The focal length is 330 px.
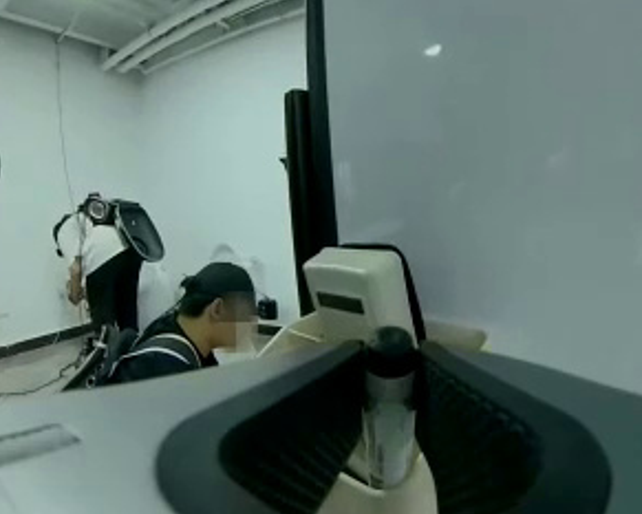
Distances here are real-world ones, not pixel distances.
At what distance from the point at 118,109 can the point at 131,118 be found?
179mm

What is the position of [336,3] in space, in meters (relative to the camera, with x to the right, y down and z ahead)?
(0.004, -0.194, 0.211)

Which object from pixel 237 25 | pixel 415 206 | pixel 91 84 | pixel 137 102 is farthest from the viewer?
pixel 137 102

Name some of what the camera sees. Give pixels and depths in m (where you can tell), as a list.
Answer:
- dark-capped marker (389, 400)
- white block (356, 285): 0.168 m

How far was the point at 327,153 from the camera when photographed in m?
0.245

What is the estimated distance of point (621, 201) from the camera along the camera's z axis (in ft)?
0.386

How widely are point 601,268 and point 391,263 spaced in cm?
10.9

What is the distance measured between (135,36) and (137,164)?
1.393m

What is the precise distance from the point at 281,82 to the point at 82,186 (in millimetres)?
2393

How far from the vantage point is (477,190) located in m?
0.171

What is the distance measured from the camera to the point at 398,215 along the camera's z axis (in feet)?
0.703

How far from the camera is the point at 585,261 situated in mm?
138

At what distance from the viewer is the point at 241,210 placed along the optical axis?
2.901 metres

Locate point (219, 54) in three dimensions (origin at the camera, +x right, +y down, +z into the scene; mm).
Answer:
(-1001, -1787, 2684)

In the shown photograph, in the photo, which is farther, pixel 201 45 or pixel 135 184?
pixel 135 184

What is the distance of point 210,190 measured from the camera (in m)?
3.059

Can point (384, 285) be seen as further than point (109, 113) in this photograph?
No

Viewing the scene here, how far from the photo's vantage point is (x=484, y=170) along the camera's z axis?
165 mm
